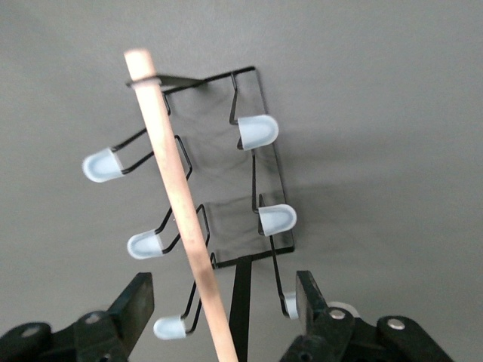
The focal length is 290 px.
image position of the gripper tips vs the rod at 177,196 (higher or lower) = lower
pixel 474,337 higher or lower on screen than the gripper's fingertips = lower
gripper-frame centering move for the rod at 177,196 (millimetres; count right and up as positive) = [-30, 54]
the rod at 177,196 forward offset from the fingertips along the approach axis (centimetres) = 1.7
